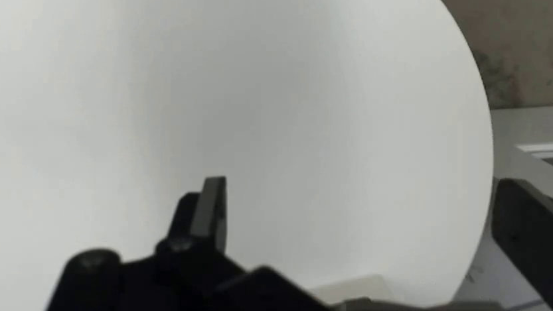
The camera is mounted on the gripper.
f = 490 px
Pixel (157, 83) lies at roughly 62.2 cm from the camera.
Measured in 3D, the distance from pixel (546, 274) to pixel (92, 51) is 57.7 cm.
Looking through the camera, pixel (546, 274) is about 13.5 cm away.
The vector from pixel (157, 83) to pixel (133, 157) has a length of 10.8 cm.
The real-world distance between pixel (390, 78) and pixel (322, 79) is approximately 10.0 cm.
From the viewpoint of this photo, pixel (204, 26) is 61.0 cm away.
